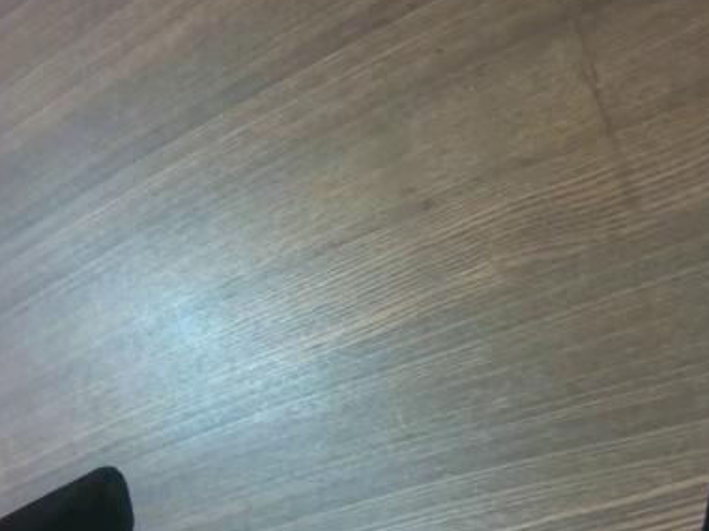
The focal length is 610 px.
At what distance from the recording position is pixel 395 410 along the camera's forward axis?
323mm

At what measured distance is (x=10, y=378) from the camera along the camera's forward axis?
1.420 ft

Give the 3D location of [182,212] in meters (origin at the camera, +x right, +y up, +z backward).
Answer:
(-0.101, 0.032, -0.376)

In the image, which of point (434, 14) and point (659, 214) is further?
point (434, 14)

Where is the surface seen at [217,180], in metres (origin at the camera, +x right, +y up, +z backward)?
(-0.078, 0.049, -0.366)

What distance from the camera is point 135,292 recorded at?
1.281ft

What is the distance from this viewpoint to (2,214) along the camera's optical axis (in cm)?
43.3

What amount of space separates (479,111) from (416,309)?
0.351 ft

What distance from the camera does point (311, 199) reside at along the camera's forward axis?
342mm

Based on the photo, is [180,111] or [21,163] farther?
[21,163]

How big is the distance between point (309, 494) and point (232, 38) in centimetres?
26.4

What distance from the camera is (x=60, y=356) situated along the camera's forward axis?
41.5 centimetres

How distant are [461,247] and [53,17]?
0.306 metres

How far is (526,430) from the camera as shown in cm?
29.5

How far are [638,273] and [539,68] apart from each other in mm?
112

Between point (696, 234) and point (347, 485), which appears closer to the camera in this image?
point (696, 234)

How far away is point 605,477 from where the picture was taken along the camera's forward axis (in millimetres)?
280
